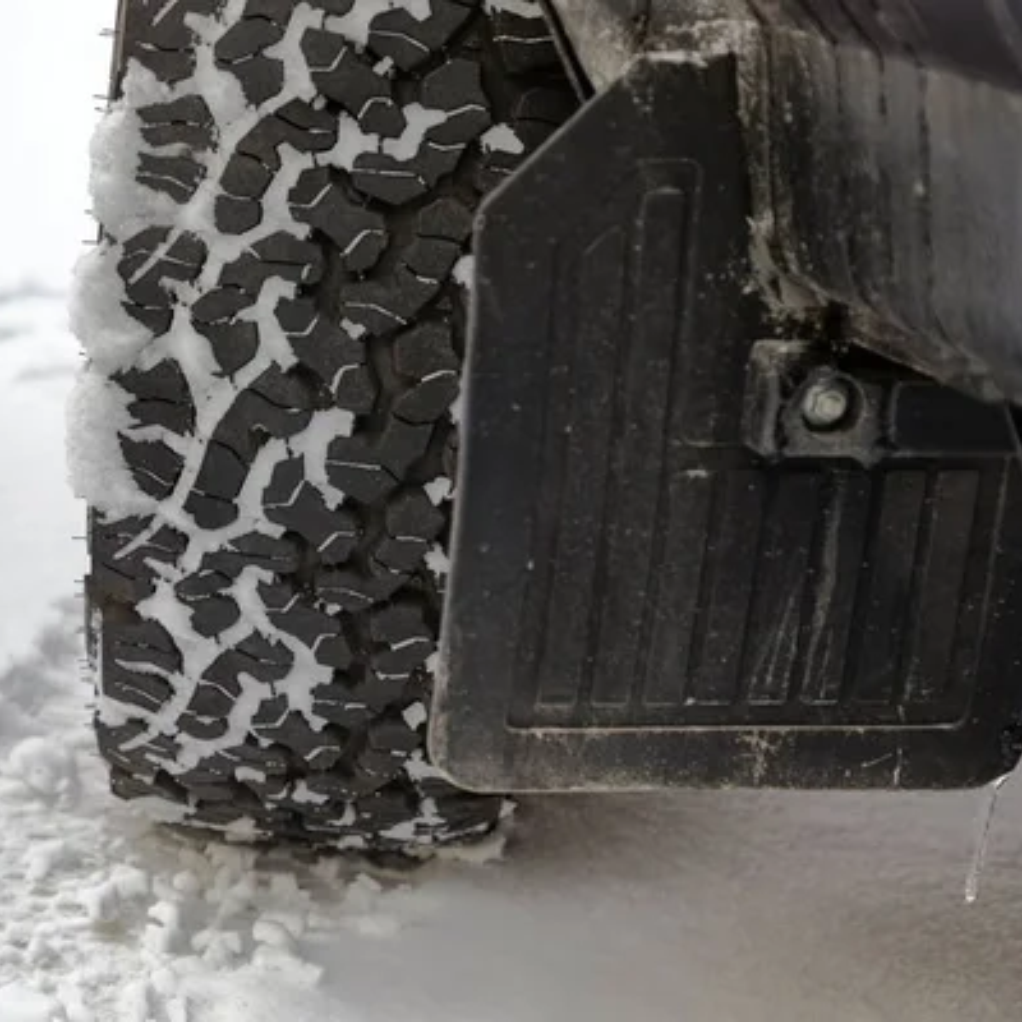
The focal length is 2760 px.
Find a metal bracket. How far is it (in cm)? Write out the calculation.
Location: (859, 410)
Endpoints: (744, 392), (1010, 435)
Span in the image = √((1010 - 744)² + (435 - 392)²) = 269 px
Actual span ≈ 13.9 cm
Depth = focal length × actual span / span in the image = 2760 × 13.9 / 269 = 142.6 cm
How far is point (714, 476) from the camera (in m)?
1.467
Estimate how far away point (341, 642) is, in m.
1.838
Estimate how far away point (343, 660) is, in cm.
184.1
